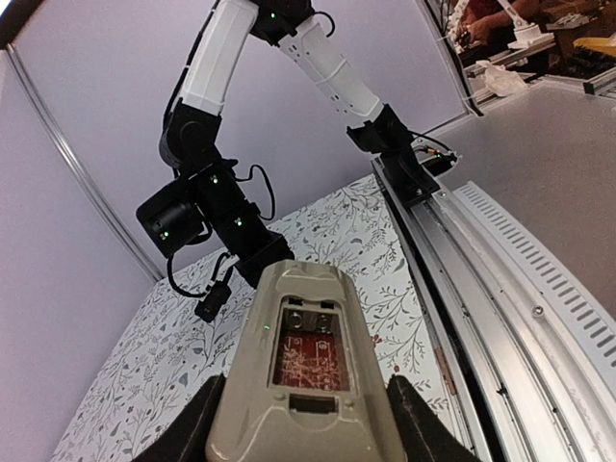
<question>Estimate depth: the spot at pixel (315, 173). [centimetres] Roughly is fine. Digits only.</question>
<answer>81</answer>
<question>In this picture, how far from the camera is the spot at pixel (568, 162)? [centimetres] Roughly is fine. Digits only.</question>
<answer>36</answer>
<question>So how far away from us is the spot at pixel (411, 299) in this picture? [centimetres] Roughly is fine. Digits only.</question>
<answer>35</answer>
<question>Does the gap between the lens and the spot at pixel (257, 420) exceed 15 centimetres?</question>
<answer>No.</answer>
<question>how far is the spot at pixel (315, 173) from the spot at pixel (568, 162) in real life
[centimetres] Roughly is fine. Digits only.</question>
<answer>57</answer>
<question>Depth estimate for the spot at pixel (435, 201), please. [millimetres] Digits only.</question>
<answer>484</answer>
